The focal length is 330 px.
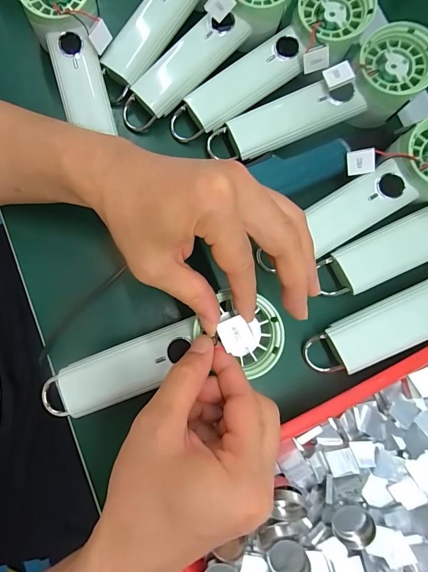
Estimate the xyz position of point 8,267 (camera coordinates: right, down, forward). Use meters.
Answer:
(-0.284, -0.027, 0.415)

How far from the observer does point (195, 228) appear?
178 millimetres

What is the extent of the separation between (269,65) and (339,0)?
3.06 inches

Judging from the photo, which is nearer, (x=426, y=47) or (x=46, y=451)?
(x=426, y=47)

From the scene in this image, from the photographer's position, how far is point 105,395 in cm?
25.7

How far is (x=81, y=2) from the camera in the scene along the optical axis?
24.0 centimetres

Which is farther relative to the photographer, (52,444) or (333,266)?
(52,444)

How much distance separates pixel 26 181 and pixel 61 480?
335 millimetres

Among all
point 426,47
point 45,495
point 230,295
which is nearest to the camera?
point 230,295

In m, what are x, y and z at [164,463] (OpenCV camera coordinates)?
(-0.029, 0.090, 0.182)

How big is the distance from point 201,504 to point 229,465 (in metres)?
0.022

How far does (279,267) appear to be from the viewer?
213 millimetres

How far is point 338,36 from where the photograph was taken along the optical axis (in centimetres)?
28.2

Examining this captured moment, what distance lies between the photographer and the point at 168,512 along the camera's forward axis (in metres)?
0.176

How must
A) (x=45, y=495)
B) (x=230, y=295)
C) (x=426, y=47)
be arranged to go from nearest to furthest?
(x=230, y=295) → (x=426, y=47) → (x=45, y=495)

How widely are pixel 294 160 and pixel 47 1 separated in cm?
25.1

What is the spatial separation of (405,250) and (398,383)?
0.110 m

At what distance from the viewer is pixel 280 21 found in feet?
0.941

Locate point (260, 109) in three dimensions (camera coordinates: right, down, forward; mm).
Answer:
(39, -164, 298)

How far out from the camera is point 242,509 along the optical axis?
0.176 m

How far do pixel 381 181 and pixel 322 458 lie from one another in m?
0.229

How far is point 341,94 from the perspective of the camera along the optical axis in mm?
291

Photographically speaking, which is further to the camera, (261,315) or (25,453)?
(25,453)
